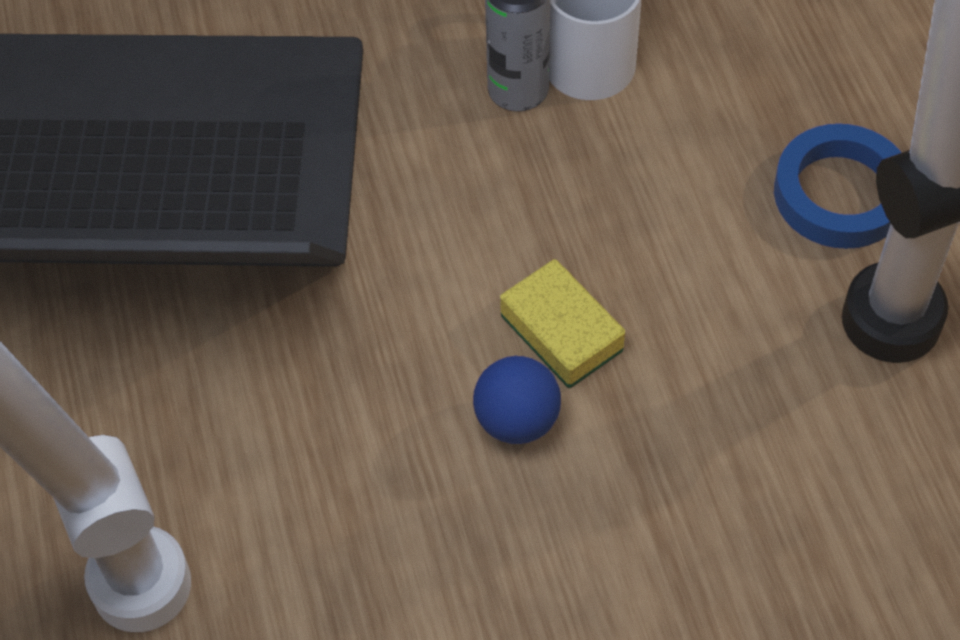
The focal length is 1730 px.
depth of the laptop at pixel (177, 148) (m):
1.46
depth of the point at (755, 87) (m):
1.50
depth of the sponge at pixel (562, 323) (m):
1.34
depth of the ball at pixel (517, 400) (m):
1.27
depth of the point at (273, 163) (m):
1.45
